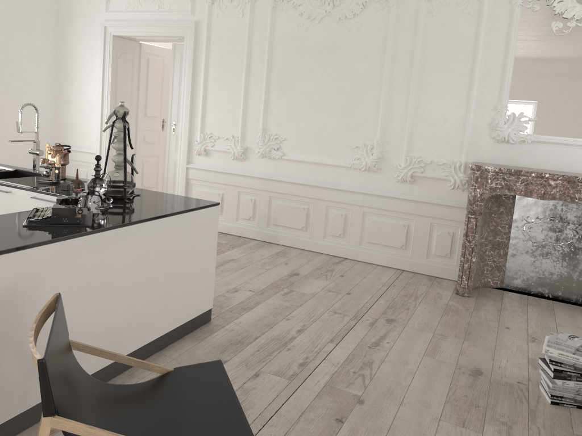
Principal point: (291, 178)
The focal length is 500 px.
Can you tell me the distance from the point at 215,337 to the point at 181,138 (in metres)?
3.56

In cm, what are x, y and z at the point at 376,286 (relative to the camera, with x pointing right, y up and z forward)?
(81, -104, 477)

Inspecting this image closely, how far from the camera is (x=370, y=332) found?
146 inches

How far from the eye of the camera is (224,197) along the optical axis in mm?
6288

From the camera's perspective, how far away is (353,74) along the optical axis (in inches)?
215

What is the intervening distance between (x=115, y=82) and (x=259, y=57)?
2.39 metres

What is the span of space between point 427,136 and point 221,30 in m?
2.80

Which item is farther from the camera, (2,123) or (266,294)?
(2,123)

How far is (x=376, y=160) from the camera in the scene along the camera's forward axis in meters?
5.38

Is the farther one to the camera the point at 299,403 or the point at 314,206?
the point at 314,206

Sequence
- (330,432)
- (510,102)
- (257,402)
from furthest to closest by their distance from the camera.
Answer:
(510,102) > (257,402) > (330,432)

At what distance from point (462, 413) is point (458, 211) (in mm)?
2614

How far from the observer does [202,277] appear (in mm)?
3493

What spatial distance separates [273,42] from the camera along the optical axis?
584 cm

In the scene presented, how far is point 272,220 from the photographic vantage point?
6.01m

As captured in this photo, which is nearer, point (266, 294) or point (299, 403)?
point (299, 403)

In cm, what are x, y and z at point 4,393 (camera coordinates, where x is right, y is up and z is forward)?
(-125, -94, 219)

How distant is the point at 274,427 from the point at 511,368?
1774mm

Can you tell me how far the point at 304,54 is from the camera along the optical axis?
224 inches

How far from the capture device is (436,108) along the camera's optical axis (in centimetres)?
513

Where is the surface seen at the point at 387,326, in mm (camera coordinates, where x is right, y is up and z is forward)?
(739, -1144, 3857)

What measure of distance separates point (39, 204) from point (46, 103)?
4.40 m

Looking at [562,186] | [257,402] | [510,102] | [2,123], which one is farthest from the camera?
[2,123]
